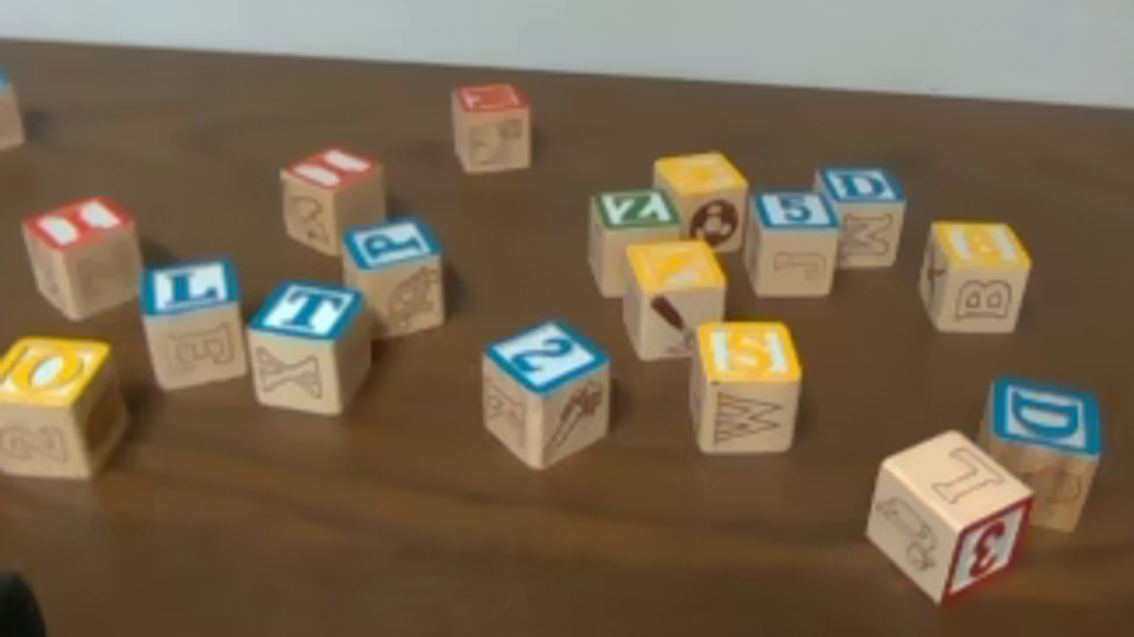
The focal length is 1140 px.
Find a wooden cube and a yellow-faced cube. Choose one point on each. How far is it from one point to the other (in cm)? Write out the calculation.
Wooden cube: at (946, 526), depth: about 30.0 cm
Yellow-faced cube: at (978, 253), depth: about 40.8 cm
Offset in the image plane: about 8.5 cm
Depth offset = 40.8 - 30.0 = 10.8 cm
Total distance = sqrt(offset in the image plane^2 + depth offset^2) = sqrt(8.5^2 + 10.8^2) = 13.7 cm
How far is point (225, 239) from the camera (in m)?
0.462
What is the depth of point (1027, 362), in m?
0.410
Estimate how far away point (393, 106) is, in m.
0.577
